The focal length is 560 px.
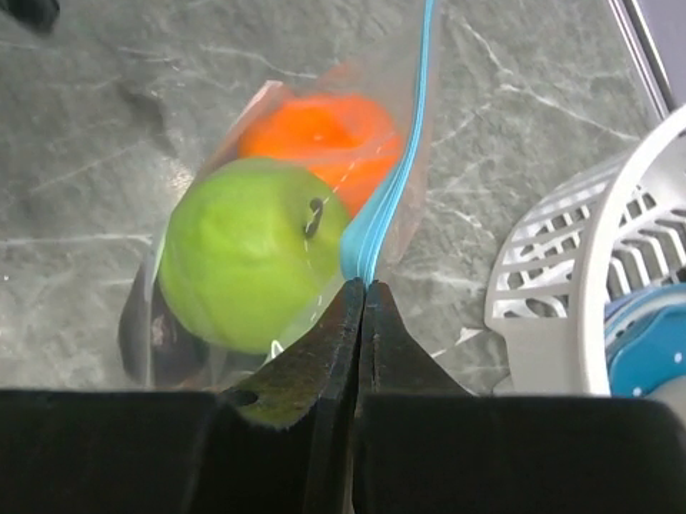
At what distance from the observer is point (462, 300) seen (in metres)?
0.450

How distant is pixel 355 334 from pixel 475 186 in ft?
1.258

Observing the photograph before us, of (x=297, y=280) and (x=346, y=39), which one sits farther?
(x=346, y=39)

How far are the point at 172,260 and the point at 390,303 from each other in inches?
4.63

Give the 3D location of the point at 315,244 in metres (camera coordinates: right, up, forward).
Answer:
(-0.010, 0.005, 0.211)

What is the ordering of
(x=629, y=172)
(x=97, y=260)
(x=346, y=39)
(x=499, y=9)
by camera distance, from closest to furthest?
1. (x=629, y=172)
2. (x=97, y=260)
3. (x=346, y=39)
4. (x=499, y=9)

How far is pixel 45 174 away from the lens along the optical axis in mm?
370

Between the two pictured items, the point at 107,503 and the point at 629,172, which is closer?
the point at 107,503

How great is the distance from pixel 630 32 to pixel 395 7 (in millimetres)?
266

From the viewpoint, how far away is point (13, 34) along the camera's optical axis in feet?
1.221

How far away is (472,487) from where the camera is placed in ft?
0.100

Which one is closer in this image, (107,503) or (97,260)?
(107,503)

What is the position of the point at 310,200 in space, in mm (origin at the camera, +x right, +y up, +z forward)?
(-12, 22, 221)

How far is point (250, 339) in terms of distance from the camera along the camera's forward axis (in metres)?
0.208

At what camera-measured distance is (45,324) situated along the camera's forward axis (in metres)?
0.361

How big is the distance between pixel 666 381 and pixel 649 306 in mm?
59

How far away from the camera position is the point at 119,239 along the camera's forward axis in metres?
0.379

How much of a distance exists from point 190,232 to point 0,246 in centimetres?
21.4

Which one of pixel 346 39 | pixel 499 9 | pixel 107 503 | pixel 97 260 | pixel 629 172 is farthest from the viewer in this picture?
pixel 499 9

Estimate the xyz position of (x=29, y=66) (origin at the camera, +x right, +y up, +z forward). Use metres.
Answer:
(-0.204, 0.125, 0.373)

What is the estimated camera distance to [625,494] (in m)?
0.030

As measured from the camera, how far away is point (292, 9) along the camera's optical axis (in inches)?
17.02

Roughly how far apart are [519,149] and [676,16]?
0.227 metres
